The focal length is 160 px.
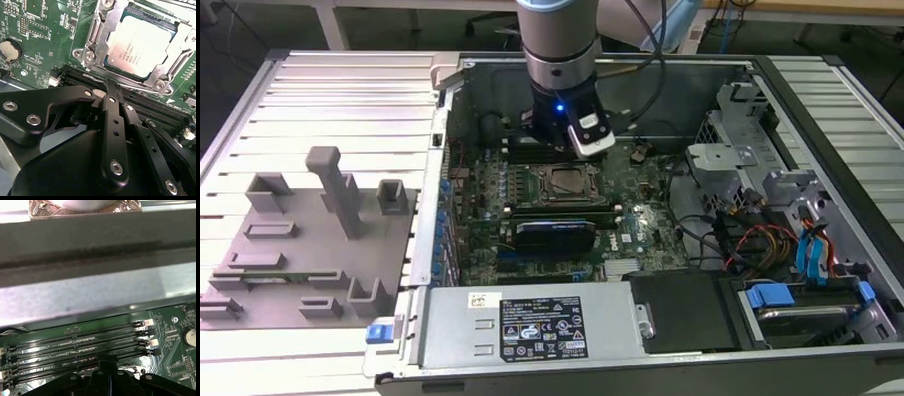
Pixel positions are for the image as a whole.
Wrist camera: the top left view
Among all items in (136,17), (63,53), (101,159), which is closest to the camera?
(101,159)

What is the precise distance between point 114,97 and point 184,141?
3.99 inches

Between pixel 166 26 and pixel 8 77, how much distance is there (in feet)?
0.577

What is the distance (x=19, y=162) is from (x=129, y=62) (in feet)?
0.364

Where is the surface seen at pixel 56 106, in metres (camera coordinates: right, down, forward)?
(-0.023, 0.005, 0.089)

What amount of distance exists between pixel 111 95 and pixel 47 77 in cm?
8.7

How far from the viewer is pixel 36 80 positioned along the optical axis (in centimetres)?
18.5

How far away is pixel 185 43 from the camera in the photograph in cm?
12.3

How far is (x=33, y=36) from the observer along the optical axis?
0.152 meters

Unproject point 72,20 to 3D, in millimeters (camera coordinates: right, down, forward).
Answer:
(-22, -65, 136)

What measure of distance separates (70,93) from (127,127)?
4.3 cm

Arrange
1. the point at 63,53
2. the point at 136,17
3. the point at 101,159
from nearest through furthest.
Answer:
1. the point at 101,159
2. the point at 136,17
3. the point at 63,53

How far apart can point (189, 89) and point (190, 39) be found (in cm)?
5.0

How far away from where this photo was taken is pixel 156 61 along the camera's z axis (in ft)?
0.442

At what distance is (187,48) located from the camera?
0.126m

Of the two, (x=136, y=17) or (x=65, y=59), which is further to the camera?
(x=65, y=59)

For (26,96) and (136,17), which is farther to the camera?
(136,17)

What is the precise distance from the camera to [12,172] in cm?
6.4

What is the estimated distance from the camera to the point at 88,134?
0.085 metres

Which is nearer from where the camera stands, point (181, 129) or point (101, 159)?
point (101, 159)

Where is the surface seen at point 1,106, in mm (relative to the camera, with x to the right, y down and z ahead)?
(-42, 3, 70)

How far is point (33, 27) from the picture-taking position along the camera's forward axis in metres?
0.147

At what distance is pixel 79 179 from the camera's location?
61mm
